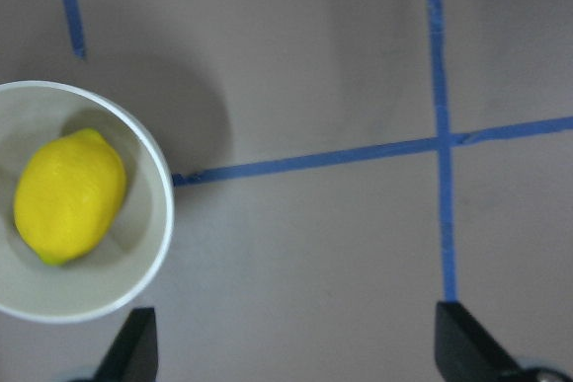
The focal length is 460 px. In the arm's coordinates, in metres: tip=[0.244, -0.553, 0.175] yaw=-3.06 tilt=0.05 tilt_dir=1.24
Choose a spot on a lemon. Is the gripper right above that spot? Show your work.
Lemon: at (71, 186)
Spot straight below the gripper: (280, 190)
Gap right in the picture: about -0.126 m
Gap up in the picture: about 0.020 m
Picture right, in the arm's axes = (cos(yaw), sin(yaw)) = (cos(-3.06), sin(-3.06)) = (-0.997, -0.082)
Picture up, in the arm's axes = (-sin(yaw), cos(yaw)) = (0.082, -0.997)
Move = gap right * picture right + gap up * picture up = -0.126 * (-0.997, -0.082) + 0.020 * (0.082, -0.997) = (0.127, -0.010) m
New position = tip + move = (0.244, -0.553) + (0.127, -0.010) = (0.371, -0.563) m
Distance to move = sqrt(0.127^2 + (-0.010)^2) = 0.127 m
Lined up (within 0.02 m)? 0.127 >= 0.02, so no
